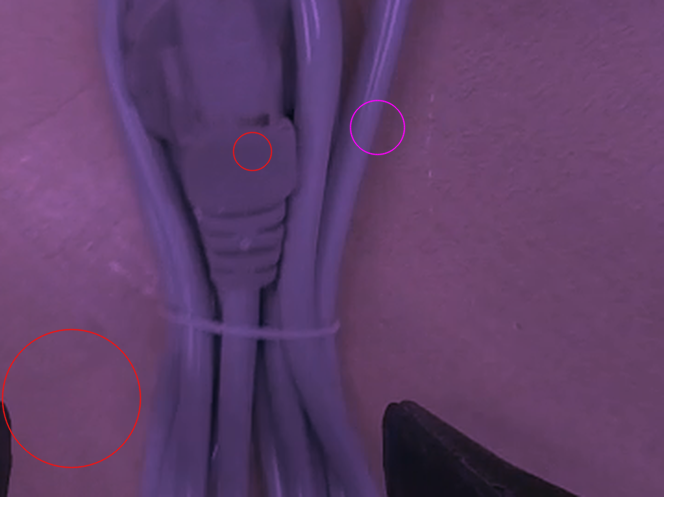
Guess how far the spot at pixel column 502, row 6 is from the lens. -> 0.166 m
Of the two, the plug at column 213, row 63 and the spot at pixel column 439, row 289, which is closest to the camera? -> the plug at column 213, row 63
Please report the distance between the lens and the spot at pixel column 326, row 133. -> 0.147 m
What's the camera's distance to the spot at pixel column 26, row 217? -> 0.184 m
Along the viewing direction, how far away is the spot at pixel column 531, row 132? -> 0.168 m
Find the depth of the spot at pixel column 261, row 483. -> 0.178 m
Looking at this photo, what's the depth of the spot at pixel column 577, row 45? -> 0.166 m
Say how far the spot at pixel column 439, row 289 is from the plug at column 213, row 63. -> 0.069 m
